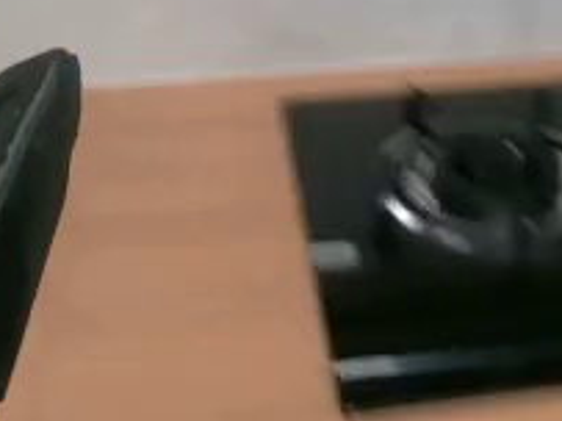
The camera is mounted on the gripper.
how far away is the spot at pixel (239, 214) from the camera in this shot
About 0.766 meters
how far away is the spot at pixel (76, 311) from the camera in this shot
About 0.681 meters
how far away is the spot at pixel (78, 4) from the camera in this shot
About 0.917 meters
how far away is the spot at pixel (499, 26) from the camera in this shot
About 0.979 meters
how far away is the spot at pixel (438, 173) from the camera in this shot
About 0.787 meters
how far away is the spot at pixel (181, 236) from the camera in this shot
About 0.745 meters
